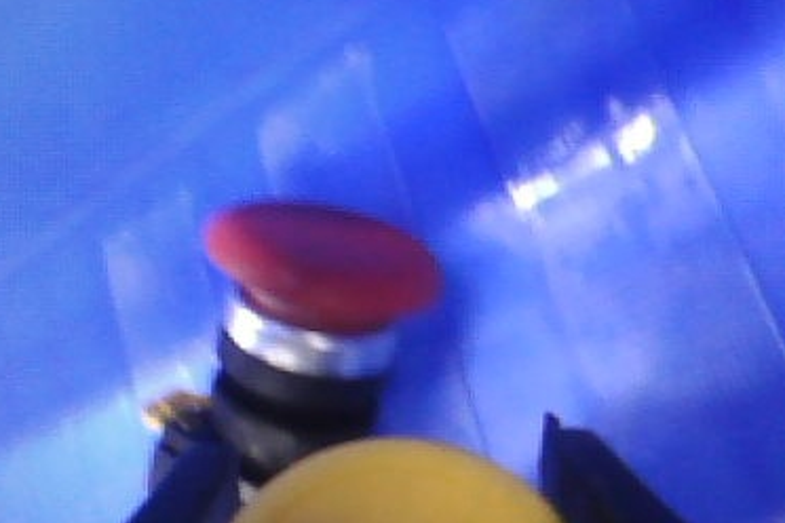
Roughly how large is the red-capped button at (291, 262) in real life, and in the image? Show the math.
True size ~ 3.8 cm
Endpoints: (207, 248), (440, 287)
Apparent size = sqrt((440 - 207)**2 + (287 - 248)**2) = 236 px
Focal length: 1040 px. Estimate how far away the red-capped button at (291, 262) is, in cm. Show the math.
Depth = focal length * true size / apparent size = 1040 * 3.8 / 236 = 16.7 cm
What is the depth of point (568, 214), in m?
0.168
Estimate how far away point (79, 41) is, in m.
0.181
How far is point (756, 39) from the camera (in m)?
0.150
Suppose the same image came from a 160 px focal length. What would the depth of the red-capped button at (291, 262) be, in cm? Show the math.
Depth = focal length * true size / apparent size = 160 * 3.8 / 236 = 2.6 cm
